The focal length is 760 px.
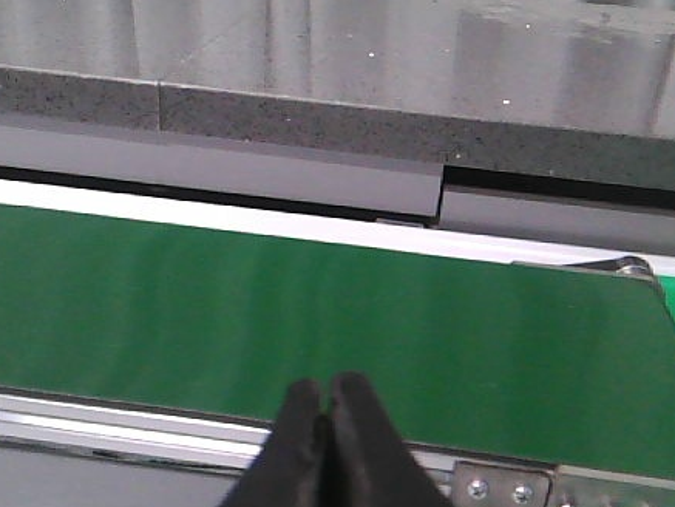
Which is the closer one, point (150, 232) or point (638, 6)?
point (150, 232)

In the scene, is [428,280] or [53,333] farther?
[428,280]

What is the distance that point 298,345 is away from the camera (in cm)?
33.1

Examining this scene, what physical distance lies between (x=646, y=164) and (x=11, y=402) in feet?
1.495

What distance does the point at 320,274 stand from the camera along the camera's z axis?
15.21 inches

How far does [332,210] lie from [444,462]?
36.4cm

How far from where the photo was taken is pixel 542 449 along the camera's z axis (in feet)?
0.935

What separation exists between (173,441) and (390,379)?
3.52 inches

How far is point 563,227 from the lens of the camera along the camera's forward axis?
609mm

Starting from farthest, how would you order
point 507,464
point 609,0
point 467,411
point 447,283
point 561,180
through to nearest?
point 609,0 > point 561,180 > point 447,283 > point 467,411 > point 507,464

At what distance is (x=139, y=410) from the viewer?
0.945 ft

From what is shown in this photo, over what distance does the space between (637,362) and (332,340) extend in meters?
0.135

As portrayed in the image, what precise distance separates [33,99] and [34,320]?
0.315 metres

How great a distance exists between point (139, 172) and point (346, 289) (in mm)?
310

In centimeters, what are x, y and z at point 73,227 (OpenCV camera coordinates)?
(-14.2, -1.4, 40.8)

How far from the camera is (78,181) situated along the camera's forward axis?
2.078 feet

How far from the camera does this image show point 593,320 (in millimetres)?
369

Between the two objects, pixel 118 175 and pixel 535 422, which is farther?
pixel 118 175

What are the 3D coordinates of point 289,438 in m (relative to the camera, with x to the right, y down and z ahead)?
(-0.006, 0.022, 0.093)

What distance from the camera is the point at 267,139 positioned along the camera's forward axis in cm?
58.3

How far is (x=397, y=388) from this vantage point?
1.015 ft

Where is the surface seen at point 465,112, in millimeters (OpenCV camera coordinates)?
(96, -106, 570)

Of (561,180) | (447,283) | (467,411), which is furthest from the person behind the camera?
(561,180)
